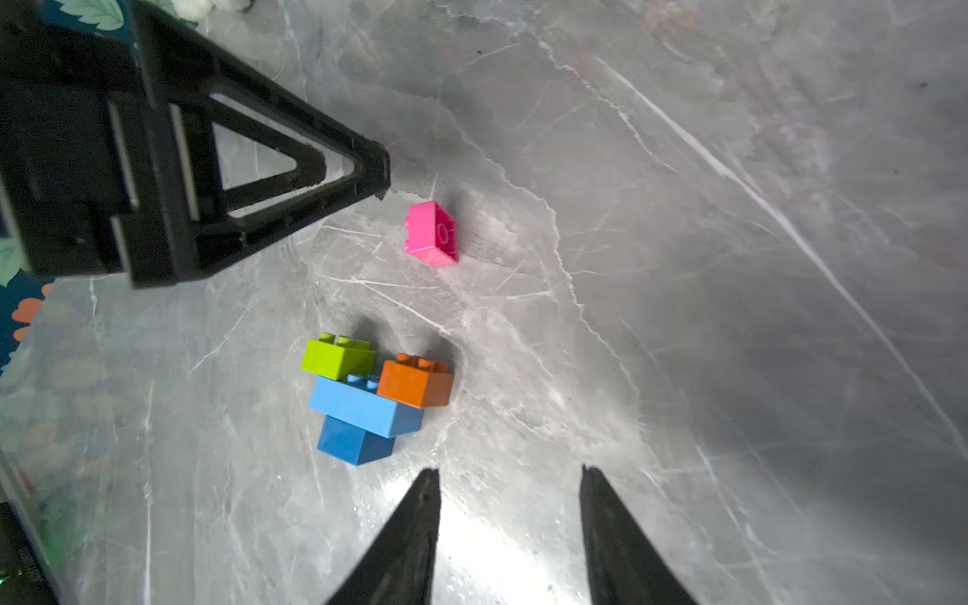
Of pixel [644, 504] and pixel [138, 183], pixel [138, 183] is higher.
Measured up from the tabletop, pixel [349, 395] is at 32 mm.
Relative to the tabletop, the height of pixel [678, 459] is 0 mm.
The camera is 204 mm above the tabletop.
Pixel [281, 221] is 128 mm above the tabletop.
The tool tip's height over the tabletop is 104 mm.
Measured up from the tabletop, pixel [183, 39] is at 164 mm.
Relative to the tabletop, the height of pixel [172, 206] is 157 mm.
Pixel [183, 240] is 153 mm above the tabletop.
